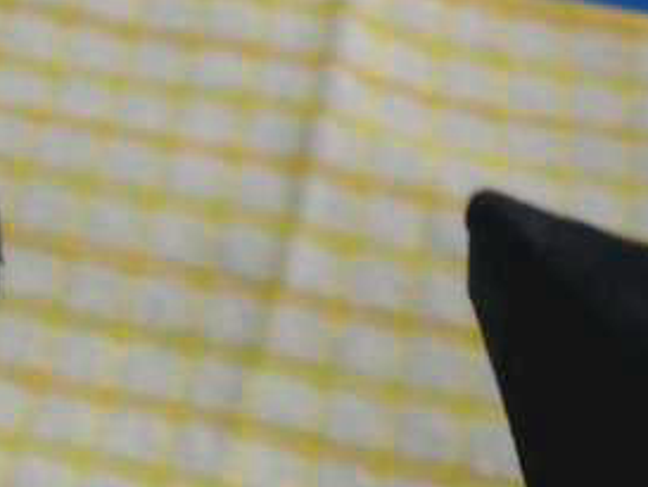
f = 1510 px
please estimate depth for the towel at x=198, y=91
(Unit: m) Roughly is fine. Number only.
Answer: 0.32
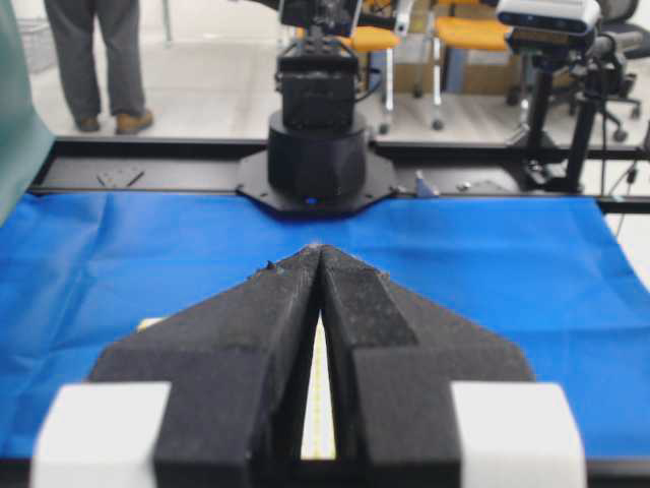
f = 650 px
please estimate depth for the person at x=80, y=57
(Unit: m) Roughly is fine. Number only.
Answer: 2.57
